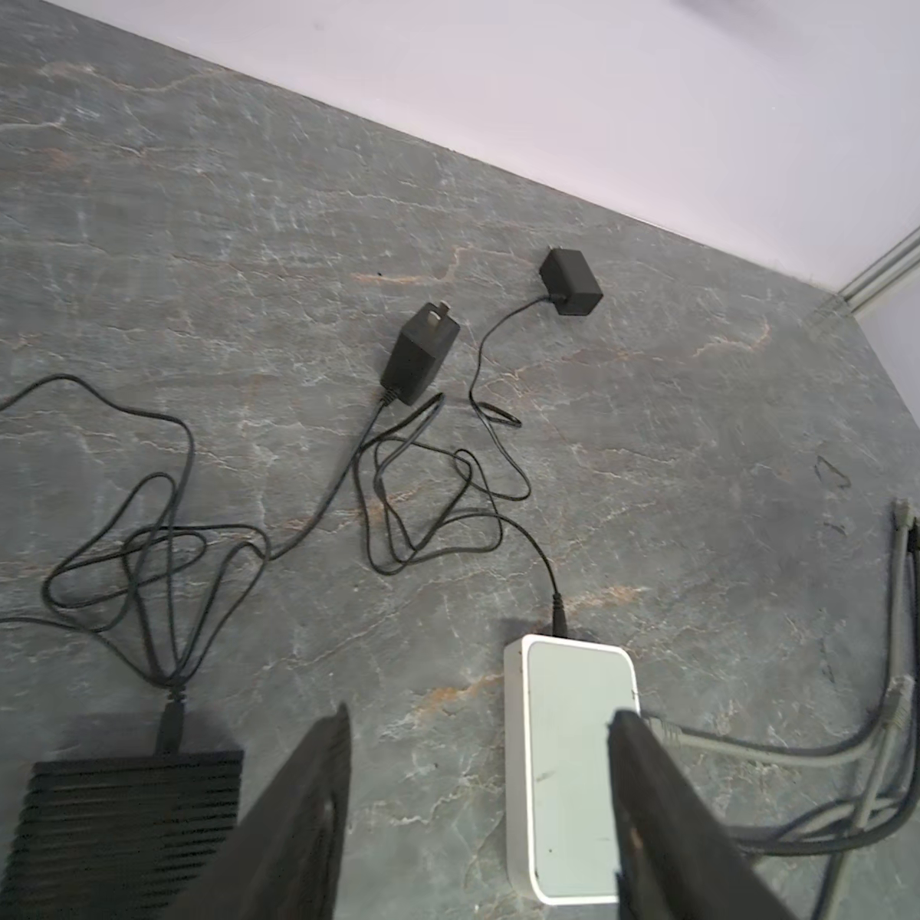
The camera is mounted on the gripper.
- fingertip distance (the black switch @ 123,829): 15.2 centimeters.
